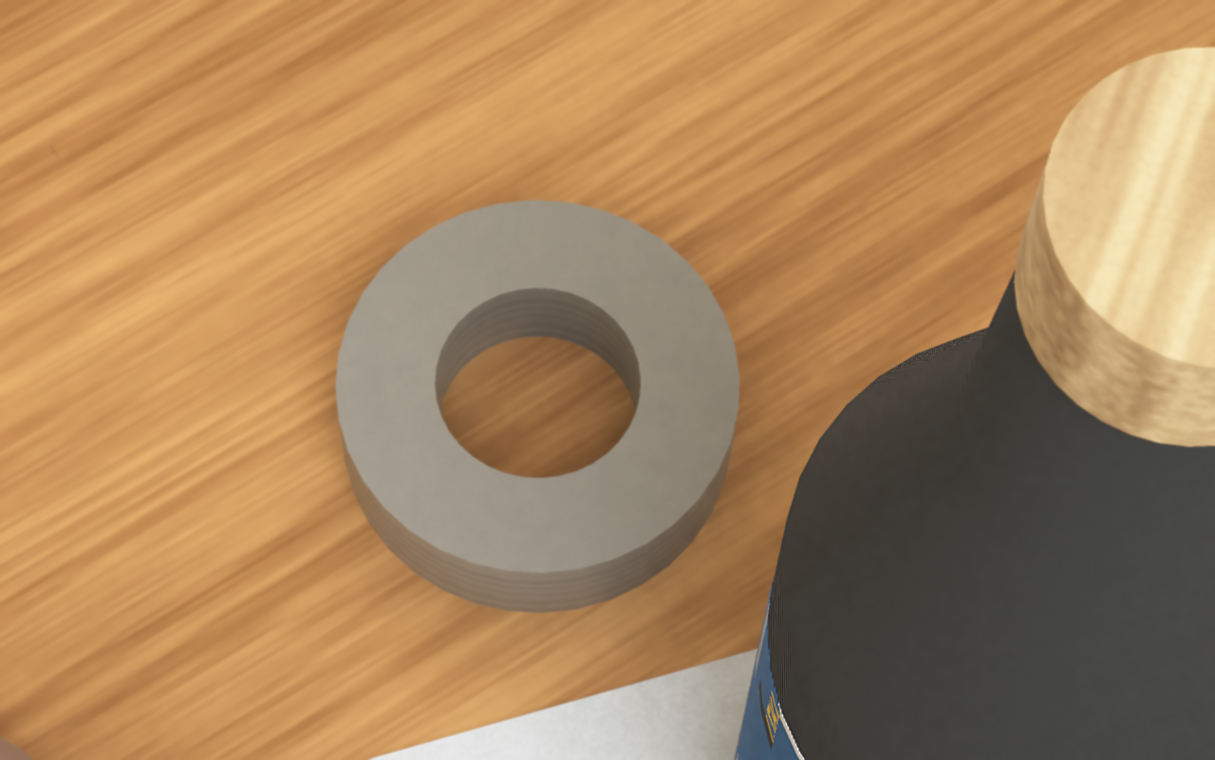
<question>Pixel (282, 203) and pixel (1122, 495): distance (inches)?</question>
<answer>10.1 in.</answer>
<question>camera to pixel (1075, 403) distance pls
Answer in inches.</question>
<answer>10.8 in.</answer>
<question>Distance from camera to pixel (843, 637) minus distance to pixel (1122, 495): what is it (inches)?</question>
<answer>2.0 in.</answer>
